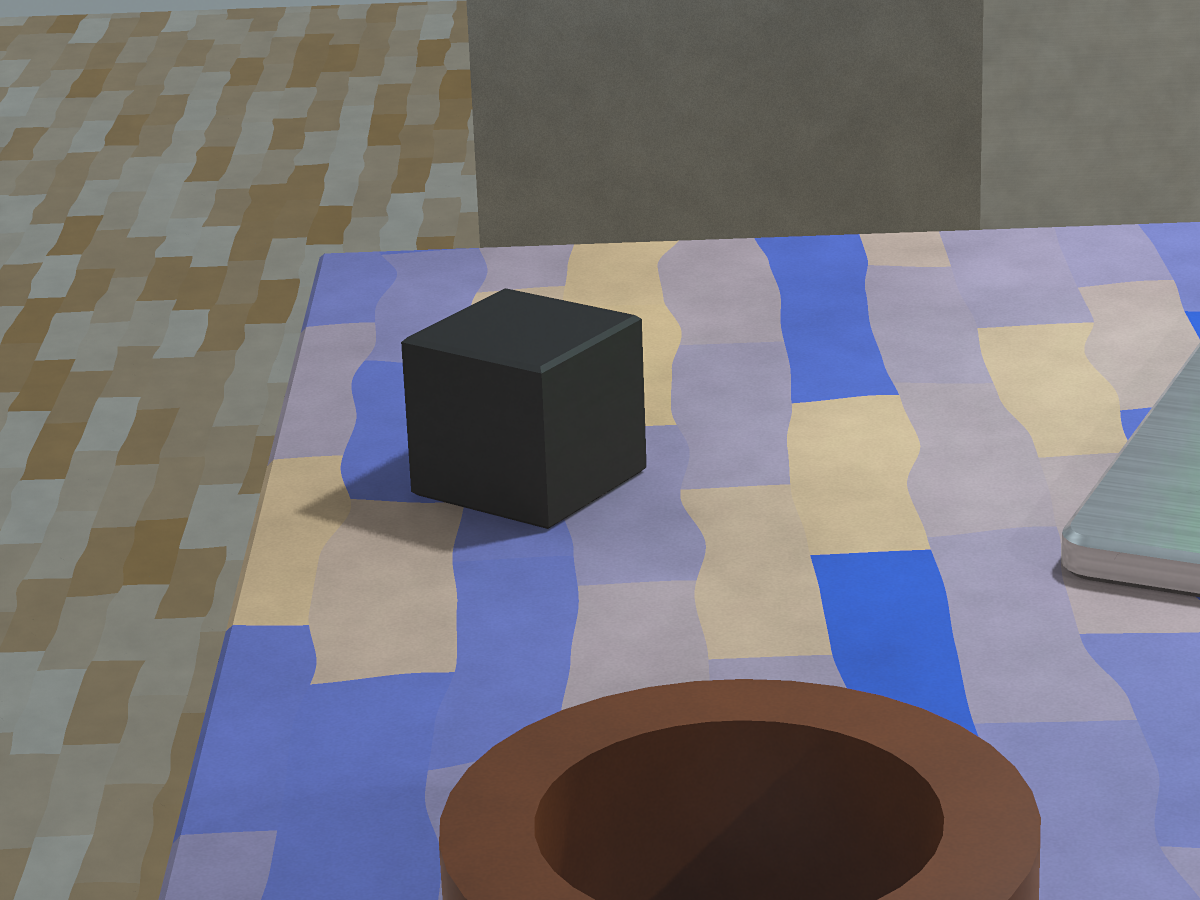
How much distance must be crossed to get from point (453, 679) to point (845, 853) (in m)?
0.150

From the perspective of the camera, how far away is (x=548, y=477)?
77.7 centimetres

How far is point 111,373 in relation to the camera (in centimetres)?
349.0

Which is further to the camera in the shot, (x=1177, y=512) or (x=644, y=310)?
(x=644, y=310)

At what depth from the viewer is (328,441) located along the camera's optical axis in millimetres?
846

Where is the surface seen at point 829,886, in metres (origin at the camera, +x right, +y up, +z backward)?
(0.046, -0.087, -0.589)

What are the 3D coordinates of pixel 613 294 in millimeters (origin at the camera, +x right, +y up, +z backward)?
(4, 50, -951)

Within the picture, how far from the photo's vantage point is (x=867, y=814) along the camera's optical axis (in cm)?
57.7

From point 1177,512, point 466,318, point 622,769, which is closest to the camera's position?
point 622,769

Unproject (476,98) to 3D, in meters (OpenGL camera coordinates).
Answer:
(-0.112, 0.317, -2.655)

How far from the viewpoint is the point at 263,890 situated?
620 mm

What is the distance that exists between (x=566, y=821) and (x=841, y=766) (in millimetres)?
55

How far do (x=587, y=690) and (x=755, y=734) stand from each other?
0.121m

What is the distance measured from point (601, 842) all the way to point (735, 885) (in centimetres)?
3.3

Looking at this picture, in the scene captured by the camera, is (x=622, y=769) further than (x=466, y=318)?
No

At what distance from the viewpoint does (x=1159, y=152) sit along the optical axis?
145.55 inches

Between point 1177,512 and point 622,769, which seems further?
point 1177,512

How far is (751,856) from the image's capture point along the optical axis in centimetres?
59.2

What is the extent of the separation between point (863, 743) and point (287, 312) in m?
3.130

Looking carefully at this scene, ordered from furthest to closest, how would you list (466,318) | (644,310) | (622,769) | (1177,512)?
(644,310) > (466,318) > (1177,512) > (622,769)

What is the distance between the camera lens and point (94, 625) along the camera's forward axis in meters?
2.863

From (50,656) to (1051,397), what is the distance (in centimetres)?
206.6

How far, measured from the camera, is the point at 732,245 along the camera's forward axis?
99.1 cm
